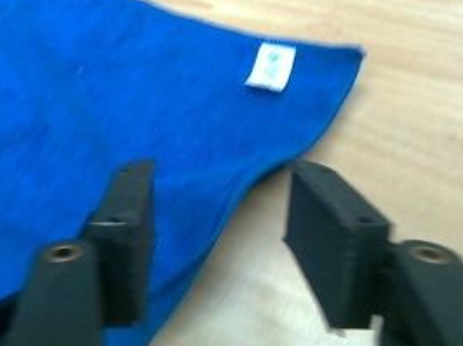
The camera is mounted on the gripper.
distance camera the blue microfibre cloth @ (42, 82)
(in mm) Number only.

224

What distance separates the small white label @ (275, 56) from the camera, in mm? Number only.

215

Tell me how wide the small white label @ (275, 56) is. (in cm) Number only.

2.0

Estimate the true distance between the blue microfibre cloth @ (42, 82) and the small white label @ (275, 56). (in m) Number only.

0.137

